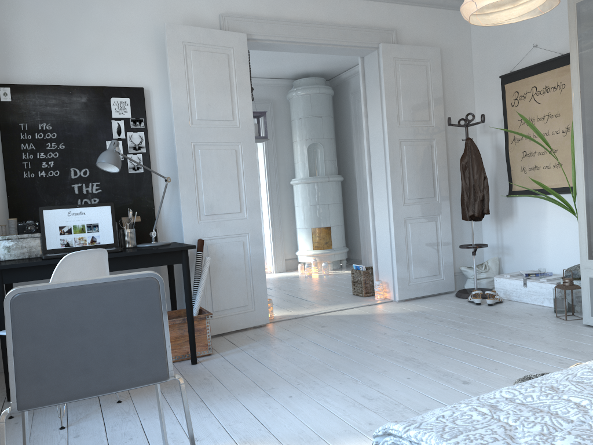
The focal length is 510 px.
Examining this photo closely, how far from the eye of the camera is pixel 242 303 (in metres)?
4.06

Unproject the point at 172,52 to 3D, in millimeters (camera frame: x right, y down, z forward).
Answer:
(-904, -1305, 3736)

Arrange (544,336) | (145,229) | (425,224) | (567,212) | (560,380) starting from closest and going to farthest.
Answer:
(560,380), (544,336), (145,229), (567,212), (425,224)

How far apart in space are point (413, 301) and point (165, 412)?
9.19 ft

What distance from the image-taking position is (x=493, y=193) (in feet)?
16.6

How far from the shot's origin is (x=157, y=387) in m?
2.02

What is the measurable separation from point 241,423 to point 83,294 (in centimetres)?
116

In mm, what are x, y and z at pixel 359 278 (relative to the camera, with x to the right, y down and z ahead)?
(638, 473, 5162)

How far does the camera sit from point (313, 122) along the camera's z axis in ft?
23.6

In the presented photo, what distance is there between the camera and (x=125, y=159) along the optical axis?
3721 millimetres

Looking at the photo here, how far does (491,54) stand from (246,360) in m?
3.72

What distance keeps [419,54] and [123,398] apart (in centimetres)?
384

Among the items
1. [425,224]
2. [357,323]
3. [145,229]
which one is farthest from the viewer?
[425,224]

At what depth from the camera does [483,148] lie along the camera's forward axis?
511cm

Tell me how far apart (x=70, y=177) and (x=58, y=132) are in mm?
314

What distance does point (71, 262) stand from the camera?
7.93 feet

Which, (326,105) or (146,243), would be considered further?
(326,105)

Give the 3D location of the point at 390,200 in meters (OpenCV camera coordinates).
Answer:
(0.85, -0.29, 4.68)

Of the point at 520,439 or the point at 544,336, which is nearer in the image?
the point at 520,439

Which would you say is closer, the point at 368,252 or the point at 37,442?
the point at 37,442

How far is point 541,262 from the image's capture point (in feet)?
15.1

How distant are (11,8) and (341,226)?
4870mm

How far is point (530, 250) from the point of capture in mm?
4710
